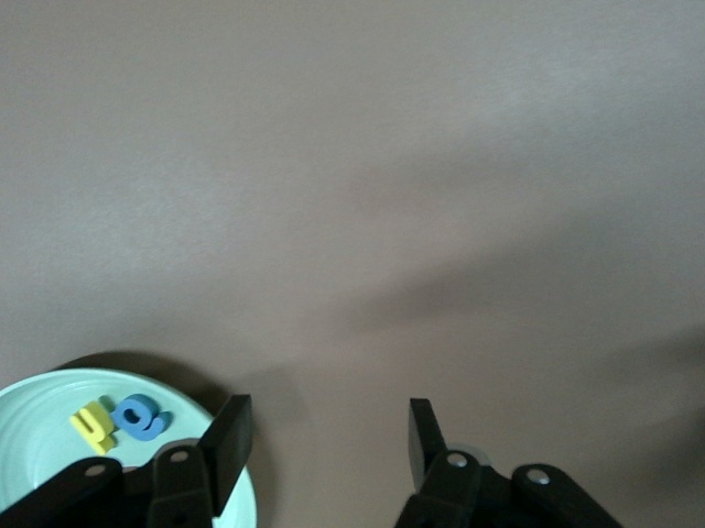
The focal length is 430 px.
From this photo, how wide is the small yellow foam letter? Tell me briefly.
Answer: Something like 0.9 inches.
